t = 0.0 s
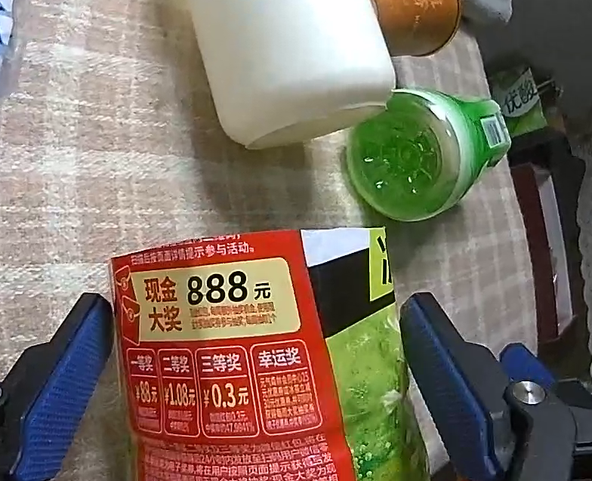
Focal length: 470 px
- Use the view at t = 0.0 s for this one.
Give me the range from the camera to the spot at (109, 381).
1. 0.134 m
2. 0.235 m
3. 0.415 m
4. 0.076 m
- 1
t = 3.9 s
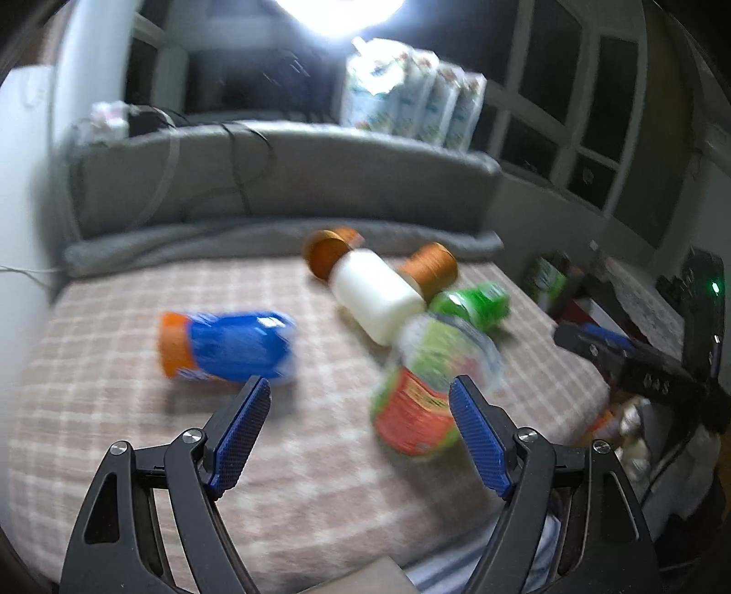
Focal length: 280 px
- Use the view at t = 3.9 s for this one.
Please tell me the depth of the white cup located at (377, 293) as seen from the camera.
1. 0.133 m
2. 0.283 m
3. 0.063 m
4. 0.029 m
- 2
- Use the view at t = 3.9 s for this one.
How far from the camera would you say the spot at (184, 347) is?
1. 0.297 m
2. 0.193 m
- 2
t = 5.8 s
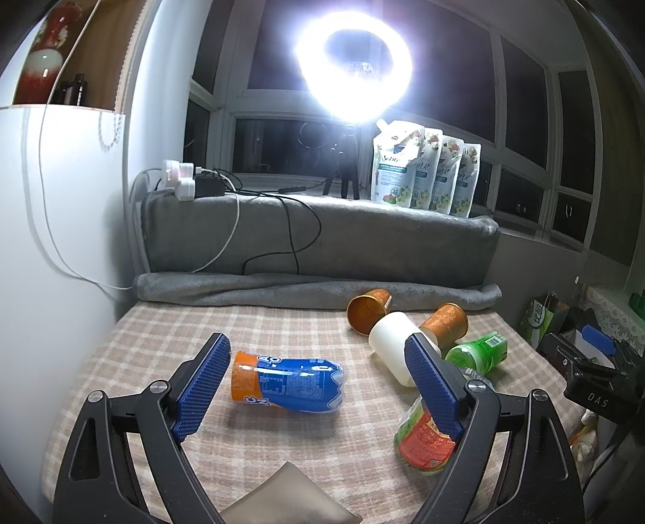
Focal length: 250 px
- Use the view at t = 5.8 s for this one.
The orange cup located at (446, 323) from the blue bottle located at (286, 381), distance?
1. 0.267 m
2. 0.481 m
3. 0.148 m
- 1
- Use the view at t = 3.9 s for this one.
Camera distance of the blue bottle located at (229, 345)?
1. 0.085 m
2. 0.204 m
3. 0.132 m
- 2
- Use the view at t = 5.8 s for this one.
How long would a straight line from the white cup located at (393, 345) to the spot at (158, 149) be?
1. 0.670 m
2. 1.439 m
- 1
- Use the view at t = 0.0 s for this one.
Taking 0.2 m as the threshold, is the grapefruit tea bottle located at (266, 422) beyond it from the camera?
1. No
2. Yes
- 1
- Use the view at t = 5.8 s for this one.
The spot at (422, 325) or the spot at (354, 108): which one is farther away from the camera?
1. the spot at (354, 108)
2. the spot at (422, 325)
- 1
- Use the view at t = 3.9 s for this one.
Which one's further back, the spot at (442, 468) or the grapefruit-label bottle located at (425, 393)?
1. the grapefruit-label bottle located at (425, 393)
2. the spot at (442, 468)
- 2
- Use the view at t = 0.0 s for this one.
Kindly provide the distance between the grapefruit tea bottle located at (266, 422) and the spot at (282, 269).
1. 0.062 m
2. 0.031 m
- 2
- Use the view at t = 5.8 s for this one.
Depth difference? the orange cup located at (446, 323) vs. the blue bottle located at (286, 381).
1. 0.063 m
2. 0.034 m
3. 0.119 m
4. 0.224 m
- 3
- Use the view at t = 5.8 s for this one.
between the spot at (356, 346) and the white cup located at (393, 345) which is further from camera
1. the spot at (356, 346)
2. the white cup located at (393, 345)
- 1
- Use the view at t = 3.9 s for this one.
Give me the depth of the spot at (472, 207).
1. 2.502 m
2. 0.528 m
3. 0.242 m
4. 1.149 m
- 2
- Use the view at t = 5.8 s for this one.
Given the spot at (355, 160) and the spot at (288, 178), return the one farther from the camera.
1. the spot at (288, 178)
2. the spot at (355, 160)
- 1
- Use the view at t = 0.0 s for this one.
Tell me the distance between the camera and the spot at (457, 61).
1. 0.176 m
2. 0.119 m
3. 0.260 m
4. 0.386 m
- 4
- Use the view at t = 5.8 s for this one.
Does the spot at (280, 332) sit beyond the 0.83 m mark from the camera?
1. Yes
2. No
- 2
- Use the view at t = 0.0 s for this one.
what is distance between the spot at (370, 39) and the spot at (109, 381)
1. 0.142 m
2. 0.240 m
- 1
